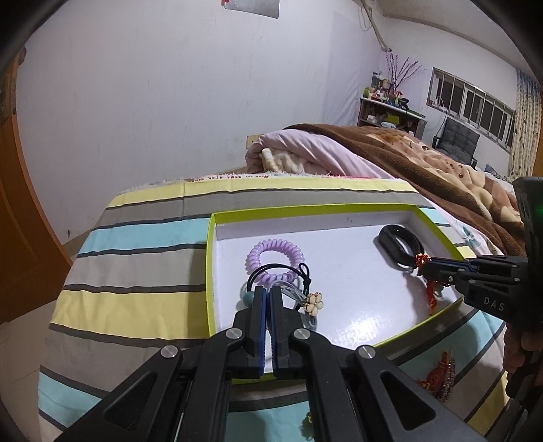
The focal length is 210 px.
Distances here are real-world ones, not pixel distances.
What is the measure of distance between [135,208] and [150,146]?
877mm

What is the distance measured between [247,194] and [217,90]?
3.402 ft

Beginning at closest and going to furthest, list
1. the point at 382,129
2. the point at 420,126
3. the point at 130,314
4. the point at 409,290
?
the point at 130,314 → the point at 409,290 → the point at 382,129 → the point at 420,126

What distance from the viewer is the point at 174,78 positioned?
0.746 metres

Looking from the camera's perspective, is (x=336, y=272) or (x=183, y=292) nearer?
(x=183, y=292)

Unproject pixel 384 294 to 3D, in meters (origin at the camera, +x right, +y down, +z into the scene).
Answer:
(0.111, 0.055, 0.174)

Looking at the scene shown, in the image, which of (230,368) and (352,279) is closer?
(230,368)

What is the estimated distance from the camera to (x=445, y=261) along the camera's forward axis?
0.510 feet

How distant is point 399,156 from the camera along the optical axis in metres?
0.532

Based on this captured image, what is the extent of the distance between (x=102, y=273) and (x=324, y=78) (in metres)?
1.927

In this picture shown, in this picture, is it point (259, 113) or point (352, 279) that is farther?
point (259, 113)

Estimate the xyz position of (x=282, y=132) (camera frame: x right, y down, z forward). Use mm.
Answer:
(41, -324, 584)

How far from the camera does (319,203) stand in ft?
0.938

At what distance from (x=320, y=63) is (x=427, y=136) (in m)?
1.520

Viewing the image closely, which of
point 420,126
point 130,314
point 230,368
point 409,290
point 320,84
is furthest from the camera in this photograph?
point 420,126

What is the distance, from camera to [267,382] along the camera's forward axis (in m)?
0.118

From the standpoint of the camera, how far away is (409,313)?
0.157 metres

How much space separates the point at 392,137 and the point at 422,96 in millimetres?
1780

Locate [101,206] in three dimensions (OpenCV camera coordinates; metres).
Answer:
(-0.913, -0.171, 0.856)

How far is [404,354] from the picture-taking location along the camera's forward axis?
12.8 centimetres

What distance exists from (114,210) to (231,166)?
3.780ft

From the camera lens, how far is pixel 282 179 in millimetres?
328

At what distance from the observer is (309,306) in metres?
0.144
